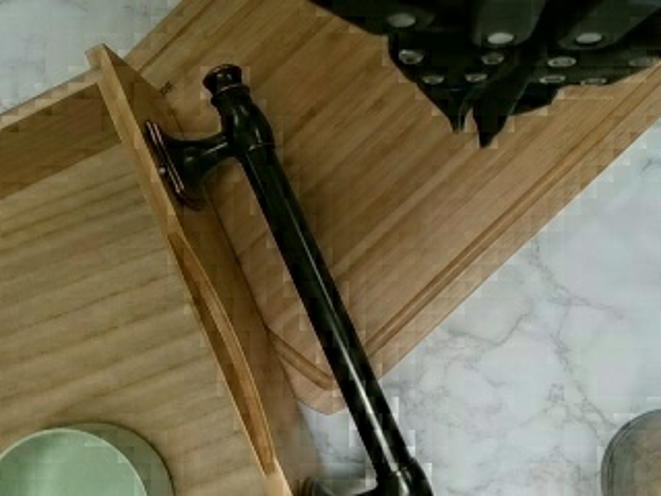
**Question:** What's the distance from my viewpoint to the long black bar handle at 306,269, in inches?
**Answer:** The depth is 14.5 inches.

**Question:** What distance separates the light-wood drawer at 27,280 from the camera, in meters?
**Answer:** It's about 0.452 meters away.

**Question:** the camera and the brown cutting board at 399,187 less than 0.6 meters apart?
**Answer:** yep

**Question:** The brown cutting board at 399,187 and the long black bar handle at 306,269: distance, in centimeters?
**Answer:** Close to 11.2 centimeters.

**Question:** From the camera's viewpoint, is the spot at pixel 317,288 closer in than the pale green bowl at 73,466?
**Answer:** yep

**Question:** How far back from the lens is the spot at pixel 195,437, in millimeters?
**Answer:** Approximately 428 millimeters.

